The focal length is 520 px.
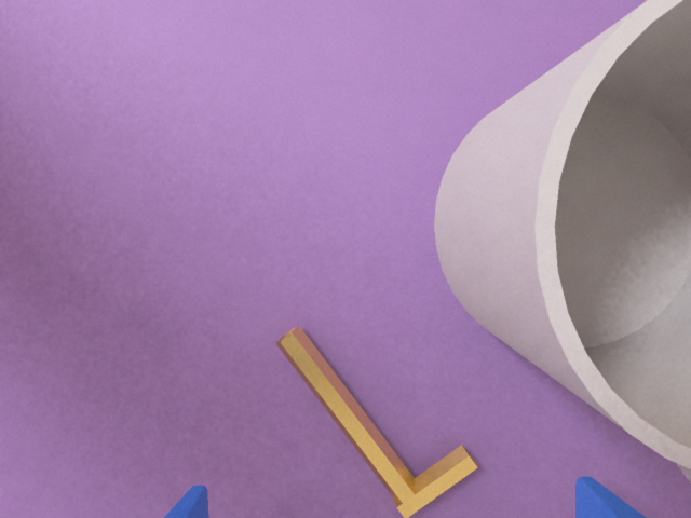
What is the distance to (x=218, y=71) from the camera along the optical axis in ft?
0.51

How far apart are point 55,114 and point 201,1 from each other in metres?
0.06

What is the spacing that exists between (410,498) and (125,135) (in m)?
0.14

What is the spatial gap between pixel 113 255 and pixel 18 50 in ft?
0.22

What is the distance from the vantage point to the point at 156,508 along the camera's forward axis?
16.6 cm

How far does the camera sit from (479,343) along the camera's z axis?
0.16 m

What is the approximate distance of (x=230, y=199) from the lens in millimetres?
159

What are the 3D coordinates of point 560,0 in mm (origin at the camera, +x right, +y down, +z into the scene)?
(65, -78, 156)

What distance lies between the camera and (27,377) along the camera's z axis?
162mm

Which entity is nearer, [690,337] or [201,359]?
[690,337]

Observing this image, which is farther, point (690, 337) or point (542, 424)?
point (542, 424)

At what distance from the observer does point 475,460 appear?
166 mm

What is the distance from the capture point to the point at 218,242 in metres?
0.16

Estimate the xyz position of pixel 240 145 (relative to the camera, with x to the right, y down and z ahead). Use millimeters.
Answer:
(-32, -35, 158)

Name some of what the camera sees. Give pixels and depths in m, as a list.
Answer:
- mug (596, 225): 0.157 m
- hex key (368, 435): 0.157 m

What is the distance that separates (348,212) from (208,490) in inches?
3.90

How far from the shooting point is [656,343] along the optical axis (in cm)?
14.7
